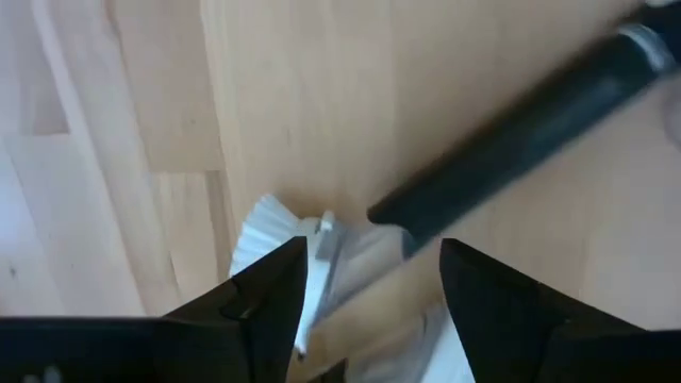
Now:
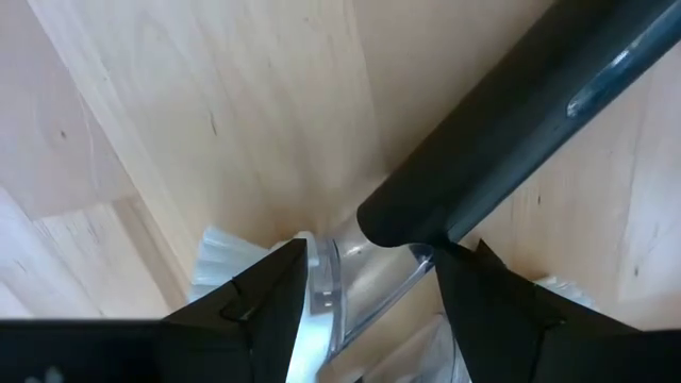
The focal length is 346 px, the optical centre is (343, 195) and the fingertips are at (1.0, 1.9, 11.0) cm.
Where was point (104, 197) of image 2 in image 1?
[202, 167]
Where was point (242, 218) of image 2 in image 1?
[289, 197]
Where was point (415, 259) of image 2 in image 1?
[404, 248]
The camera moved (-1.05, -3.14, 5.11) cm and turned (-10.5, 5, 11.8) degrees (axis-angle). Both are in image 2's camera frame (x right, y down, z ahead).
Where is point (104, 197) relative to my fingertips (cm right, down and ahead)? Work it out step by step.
Same point in image 1: (202, 167)
Lens distortion: small
Without the rotation = (202, 167) rotated by (10.5, -5, -11.8) degrees = (152, 135)
Shift in y = 135 - 197 = -62 px
Pixels from centre = 135 - 195 = -60 px
Depth = (focal length · move down - pixels from centre · move ahead) / shift = (346 · (-3.14) - (-60) · 5.11) / (-62) = (-1086.44 - (-306.6)) / (-62) = -779.84 / (-62) = 12.6 cm
Right of the camera = (x - centre x) · depth / focal length = (104 - 343) · 12.6 / 346 = -8.7 cm
Down from the camera = (y - centre y) · depth / focal length = (197 - 195) · 12.6 / 346 = 0.1 cm
From the fingertips = (right, down, depth) - fingertips = (-8.7, 0.1, 12.6) - (1.0, 1.9, 11.0) = (-9.7, -1.8, 1.6) cm
Between the fingers? no
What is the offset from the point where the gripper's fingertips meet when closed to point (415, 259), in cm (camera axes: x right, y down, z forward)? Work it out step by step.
Same point in image 1: (404, 248)
Lens distortion: small
Without the rotation = (404, 248) rotated by (10.5, -5, -11.8) degrees = (376, 174)
Shift in y = 174 - 259 = -85 px
Pixels from centre = 174 - 195 = -21 px
Depth = (focal length · move down - pixels from centre · move ahead) / shift = (346 · (-3.14) - (-21) · 5.11) / (-85) = (-1086.44 - (-107.31)) / (-85) = -979.13 / (-85) = 11.5 cm
Right of the camera = (x - centre x) · depth / focal length = (415 - 343) · 11.5 / 346 = 2.4 cm
Down from the camera = (y - centre y) · depth / focal length = (259 - 195) · 11.5 / 346 = 2.1 cm
From the fingertips = (right, down, depth) - fingertips = (2.4, 2.1, 11.5) - (1.0, 1.9, 11.0) = (1.4, 0.2, 0.5) cm
Between the fingers? maybe
